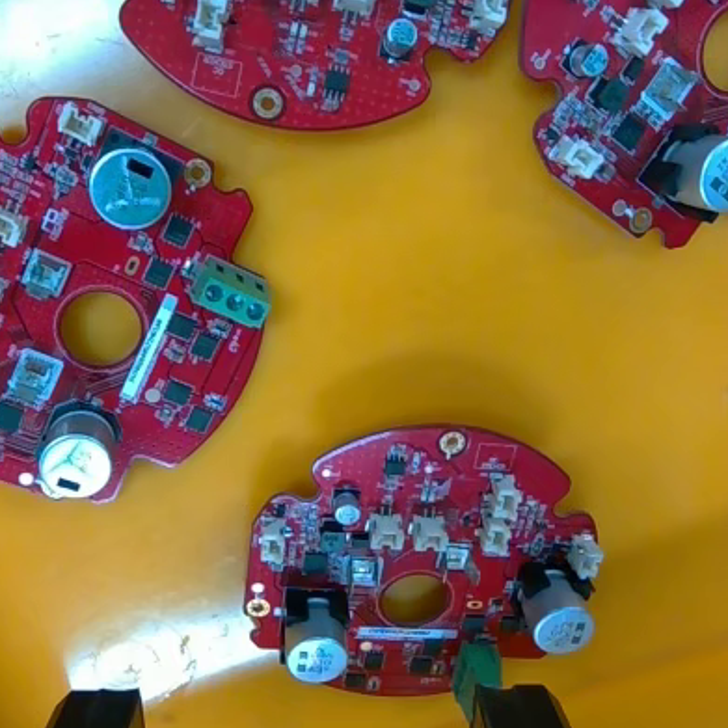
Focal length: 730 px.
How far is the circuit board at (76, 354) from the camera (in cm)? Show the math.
Real span ≈ 8.6 cm
Edge pixels: (76, 99), (76, 496)
Span in the image = 496 - 99 = 397 px
Depth = focal length × real span / span in the image = 730 × 8.6 / 397 = 15.8 cm
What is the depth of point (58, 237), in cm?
16.1
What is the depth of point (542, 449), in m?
0.196
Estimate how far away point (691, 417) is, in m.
0.197
